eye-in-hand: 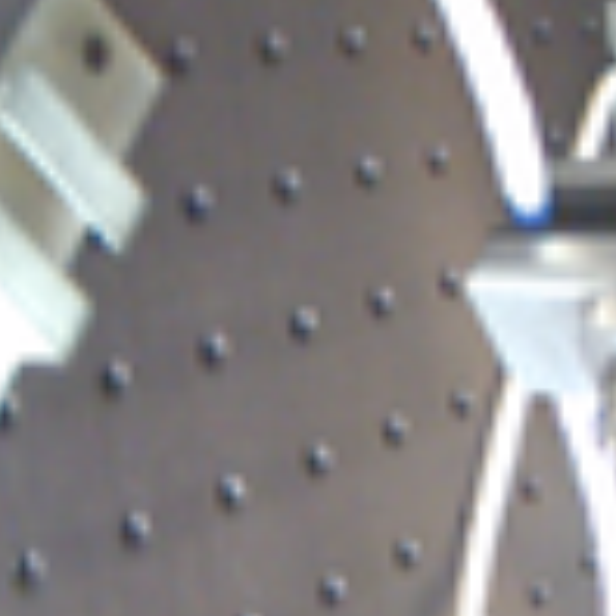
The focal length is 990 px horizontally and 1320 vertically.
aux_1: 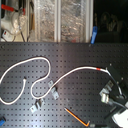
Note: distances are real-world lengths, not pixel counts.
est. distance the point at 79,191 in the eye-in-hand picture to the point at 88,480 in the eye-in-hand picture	54 millimetres
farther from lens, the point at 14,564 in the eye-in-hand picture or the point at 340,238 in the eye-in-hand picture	the point at 340,238 in the eye-in-hand picture
